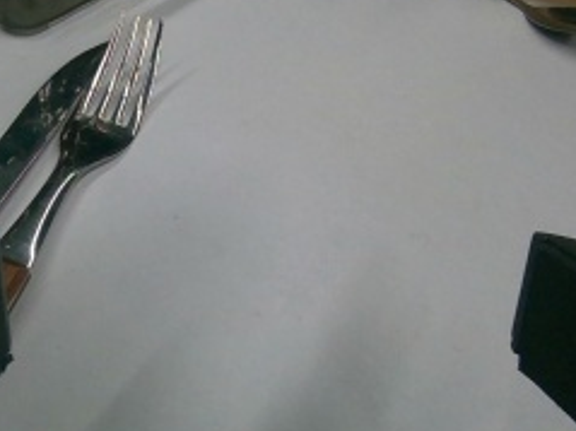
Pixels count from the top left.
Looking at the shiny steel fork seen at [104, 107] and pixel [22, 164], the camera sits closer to pixel [22, 164].
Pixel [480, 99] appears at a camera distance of 237 millimetres.
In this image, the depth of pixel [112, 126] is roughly 177 millimetres.
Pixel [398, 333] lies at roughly 156 millimetres from the camera.
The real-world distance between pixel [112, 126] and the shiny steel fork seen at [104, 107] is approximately 11 millimetres.
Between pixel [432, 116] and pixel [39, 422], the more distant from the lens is pixel [432, 116].
